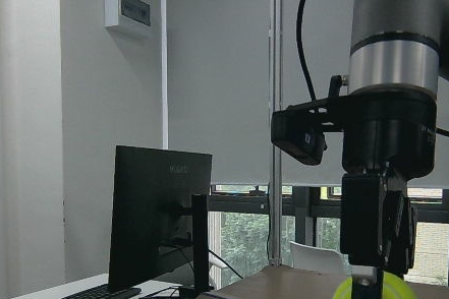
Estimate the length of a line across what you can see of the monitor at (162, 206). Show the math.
Physical size ~ 31.5 cm
Edge pixels: (158, 277), (166, 149)
Size in the image = sqrt((166 - 158)**2 + (277 - 149)**2) = 128 px
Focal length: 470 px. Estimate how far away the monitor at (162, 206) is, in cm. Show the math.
Depth = focal length * physical size / size in the image = 470 * 31.5 / 128 = 115.7 cm
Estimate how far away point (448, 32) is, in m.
0.404
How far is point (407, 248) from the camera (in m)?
0.425
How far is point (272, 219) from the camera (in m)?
1.398
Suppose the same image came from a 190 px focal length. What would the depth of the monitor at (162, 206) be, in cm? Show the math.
Depth = focal length * physical size / size in the image = 190 * 31.5 / 128 = 46.8 cm
